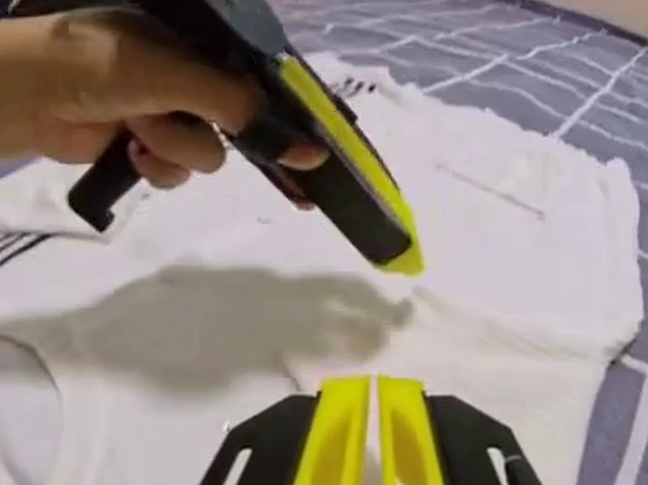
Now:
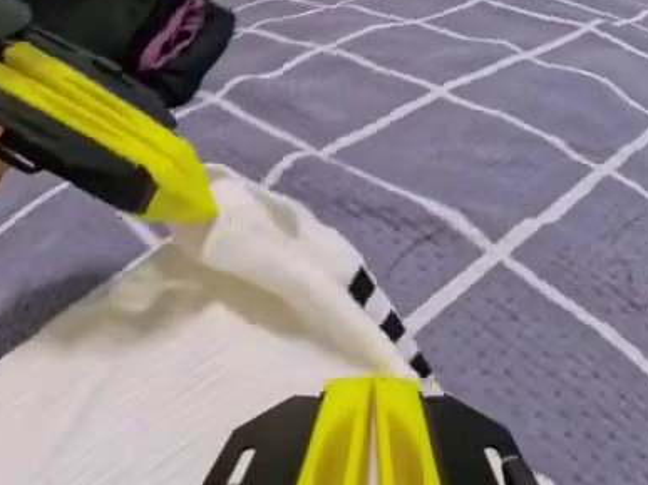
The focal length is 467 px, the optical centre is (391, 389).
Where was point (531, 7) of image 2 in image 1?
[450, 45]
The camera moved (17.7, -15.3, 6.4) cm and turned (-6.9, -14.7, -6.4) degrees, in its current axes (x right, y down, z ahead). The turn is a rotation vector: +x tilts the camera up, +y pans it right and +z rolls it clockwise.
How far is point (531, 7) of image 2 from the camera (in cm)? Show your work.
Same point in image 1: (450, 45)
Lens distortion: too large to triangulate
Depth by eye ≈ 63.8 cm
